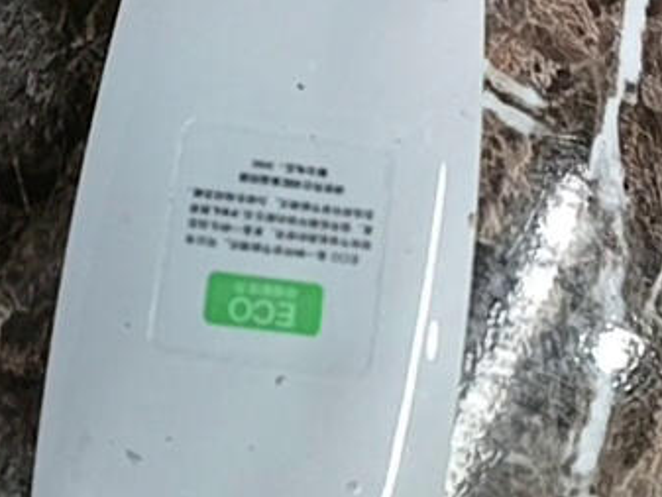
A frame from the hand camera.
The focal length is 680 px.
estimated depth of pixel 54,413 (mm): 79
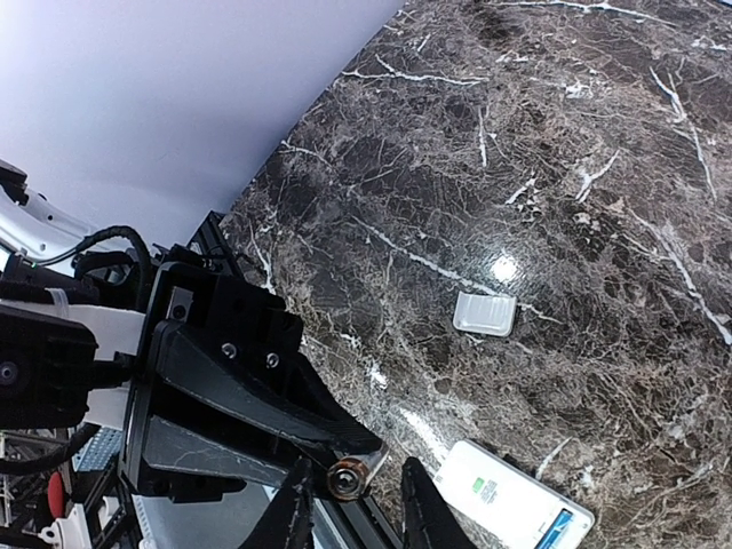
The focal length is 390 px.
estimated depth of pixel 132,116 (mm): 529
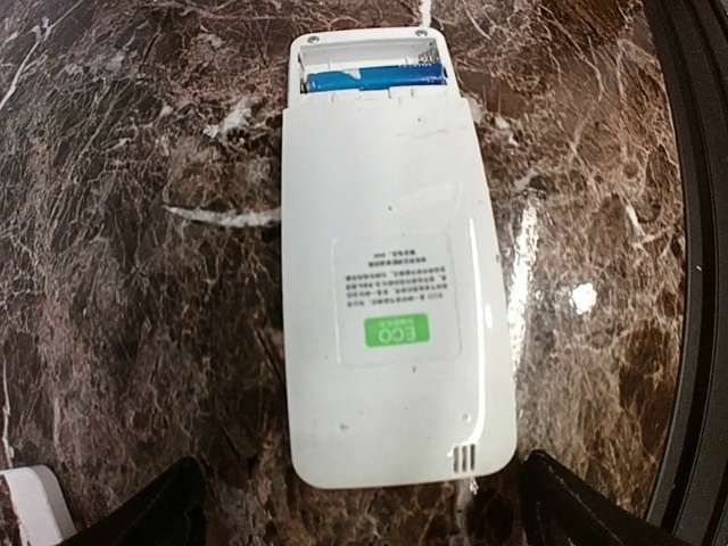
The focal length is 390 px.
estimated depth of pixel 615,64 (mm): 124
